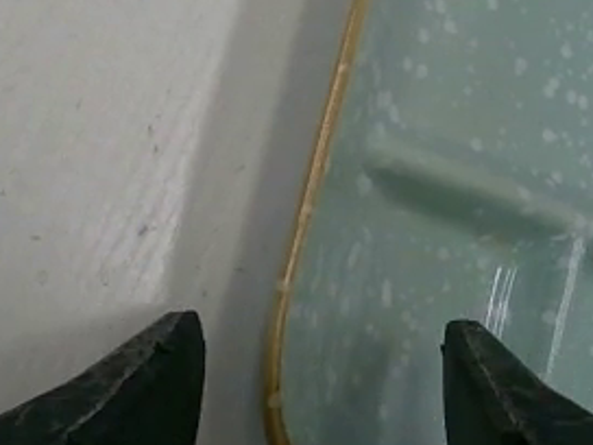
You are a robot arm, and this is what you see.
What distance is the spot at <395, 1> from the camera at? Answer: 6 inches.
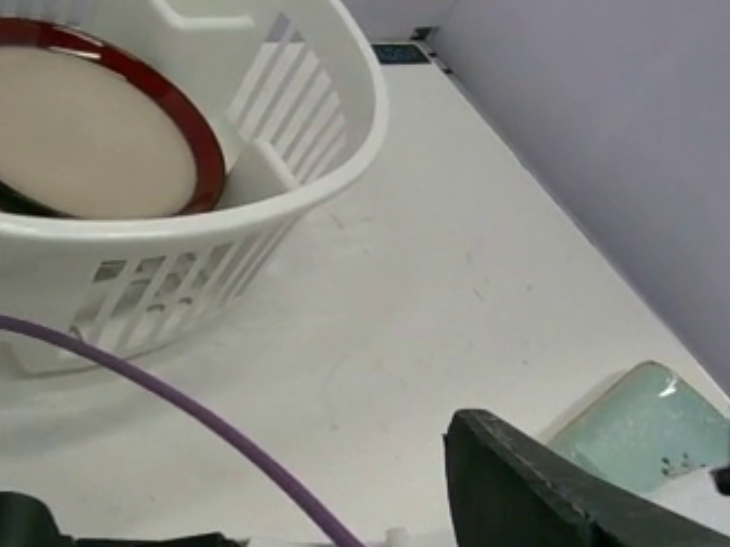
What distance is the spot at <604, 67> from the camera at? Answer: 36 inches.
